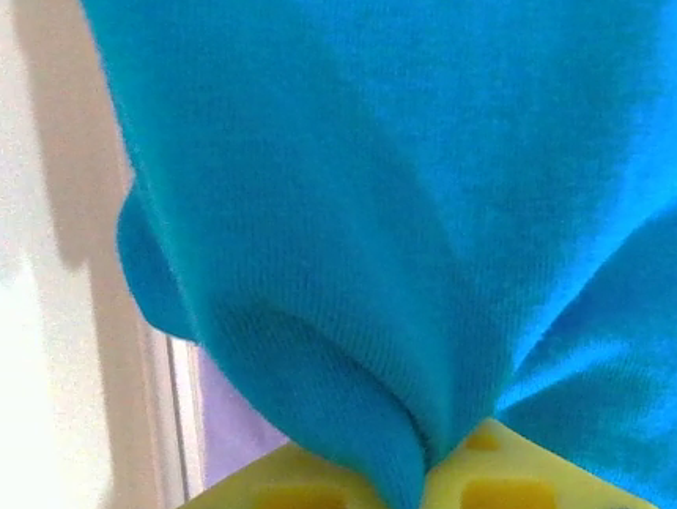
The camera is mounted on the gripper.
Which has the larger depth value, point <60, 14> or point <270, 497>? -> Point <60, 14>
Of point <246, 281> and point <25, 207>, is the latter farther from the camera? (Y/N) -> Y
Find the distance between point <392, 429> and the camera. -> Approximately 6.4 centimeters
How far do you reckon point <348, 306> is from point <270, 497>? -> Approximately 2.4 centimeters
How far off is point <348, 306> from whoever took this picture? -> Approximately 6.4 centimeters
